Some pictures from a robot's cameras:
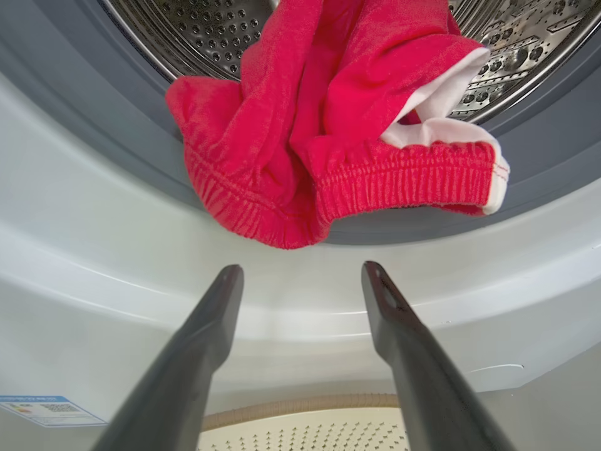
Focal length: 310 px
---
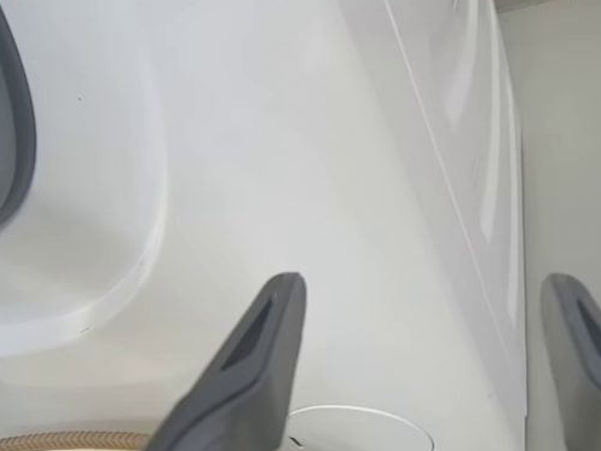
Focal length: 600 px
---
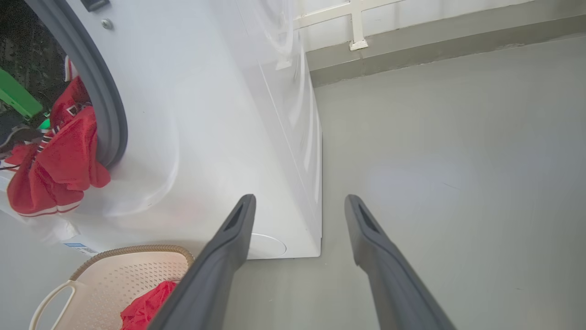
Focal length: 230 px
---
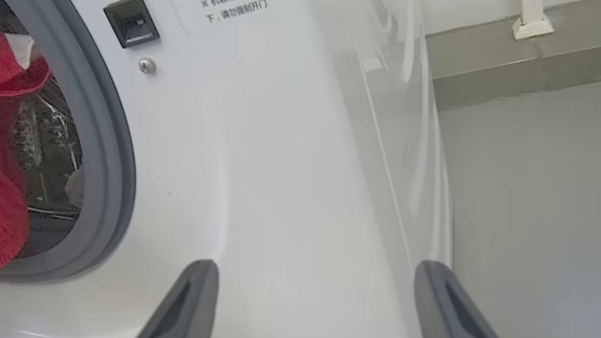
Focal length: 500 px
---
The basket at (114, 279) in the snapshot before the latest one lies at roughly forty-two centimetres from the camera.
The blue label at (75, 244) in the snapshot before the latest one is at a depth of forty-five centimetres.
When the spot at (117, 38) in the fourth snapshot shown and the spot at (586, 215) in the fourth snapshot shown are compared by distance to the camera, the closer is the spot at (117, 38) in the fourth snapshot shown.
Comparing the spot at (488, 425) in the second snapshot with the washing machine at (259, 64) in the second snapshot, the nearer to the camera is the washing machine at (259, 64) in the second snapshot.
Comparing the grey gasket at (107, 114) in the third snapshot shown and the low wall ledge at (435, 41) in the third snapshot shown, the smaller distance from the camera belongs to the grey gasket.
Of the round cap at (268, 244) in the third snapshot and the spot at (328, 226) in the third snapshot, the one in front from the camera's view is the round cap at (268, 244) in the third snapshot.
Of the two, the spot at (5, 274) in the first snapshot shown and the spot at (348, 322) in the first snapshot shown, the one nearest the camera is the spot at (5, 274) in the first snapshot shown.
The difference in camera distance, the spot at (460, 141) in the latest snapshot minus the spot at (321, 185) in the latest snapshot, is fifty-eight centimetres.
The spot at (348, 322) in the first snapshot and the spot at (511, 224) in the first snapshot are eleven centimetres apart.
